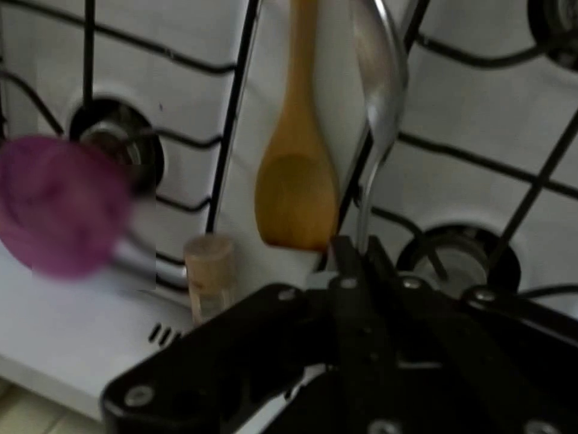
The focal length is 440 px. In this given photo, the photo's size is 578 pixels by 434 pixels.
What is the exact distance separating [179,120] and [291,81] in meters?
0.12

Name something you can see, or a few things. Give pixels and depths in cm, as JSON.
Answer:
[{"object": "cork-topped vial", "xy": [211, 271], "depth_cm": 37.6}]

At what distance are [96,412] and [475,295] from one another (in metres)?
0.10

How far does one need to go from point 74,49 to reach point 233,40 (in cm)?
15.2

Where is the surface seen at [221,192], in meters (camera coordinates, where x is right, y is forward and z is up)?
(-0.060, 0.390, 0.022)

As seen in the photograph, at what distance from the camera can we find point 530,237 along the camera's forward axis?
1.184 ft

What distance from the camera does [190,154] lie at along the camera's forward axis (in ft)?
1.31

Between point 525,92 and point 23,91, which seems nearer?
point 525,92

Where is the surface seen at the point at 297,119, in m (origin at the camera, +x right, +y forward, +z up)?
(0.006, 0.327, 0.072)

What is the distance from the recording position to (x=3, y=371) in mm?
402

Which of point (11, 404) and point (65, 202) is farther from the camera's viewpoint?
point (11, 404)

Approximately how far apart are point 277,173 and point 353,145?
0.208 ft

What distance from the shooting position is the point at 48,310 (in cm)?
42.9

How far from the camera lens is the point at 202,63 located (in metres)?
0.36

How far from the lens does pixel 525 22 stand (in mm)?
294

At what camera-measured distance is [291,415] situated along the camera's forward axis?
0.08 meters

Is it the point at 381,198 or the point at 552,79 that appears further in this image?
the point at 381,198

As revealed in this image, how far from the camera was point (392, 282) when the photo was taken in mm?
133
